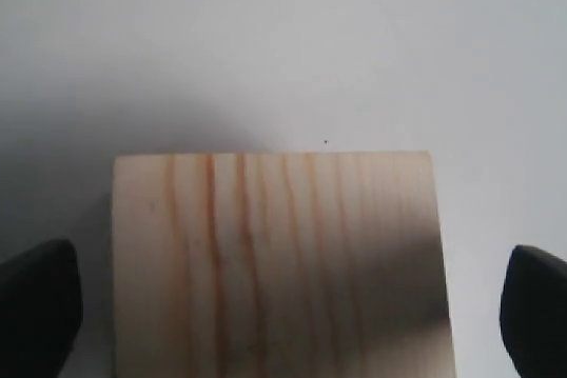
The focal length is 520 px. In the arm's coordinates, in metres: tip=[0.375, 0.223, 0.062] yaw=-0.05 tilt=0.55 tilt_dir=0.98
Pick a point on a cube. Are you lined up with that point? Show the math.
Cube: pixel (266, 225)
Going straight down, the gripper lands at: (292, 307)
Gap right in the image ≈ -0.009 m
Gap up in the image ≈ 0.019 m
Image right, in the arm's axes = (cos(yaw), sin(yaw)) = (cos(-0.05), sin(-0.05)) = (0.999, -0.050)
Image up, in the arm's axes = (-sin(yaw), cos(yaw)) = (0.050, 0.999)
Move = gap right × image right + gap up × image up = -0.009 × (0.999, -0.050) + 0.019 × (0.050, 0.999) = (-0.008, 0.019) m
Goal = tip + move = (0.375, 0.223) + (-0.008, 0.019) = (0.367, 0.242) m
Distance to move = √((-0.008)² + 0.019²) = 0.021 m
Lined up (within 0.02 m)? 0.021 ≥ 0.02, so no
